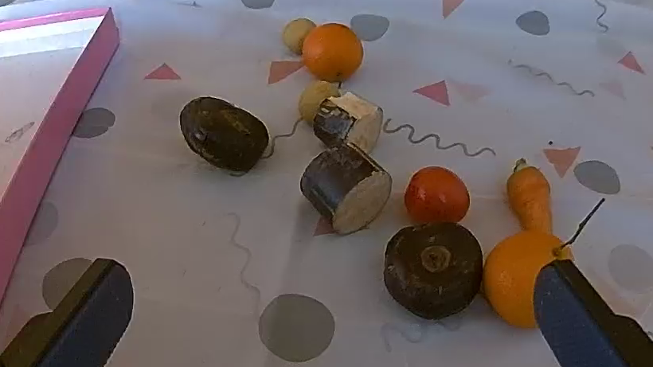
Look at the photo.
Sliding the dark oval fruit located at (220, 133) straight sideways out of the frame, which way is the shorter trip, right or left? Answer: left
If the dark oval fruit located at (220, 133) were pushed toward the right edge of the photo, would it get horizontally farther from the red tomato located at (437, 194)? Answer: no
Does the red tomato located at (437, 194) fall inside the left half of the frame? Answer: no
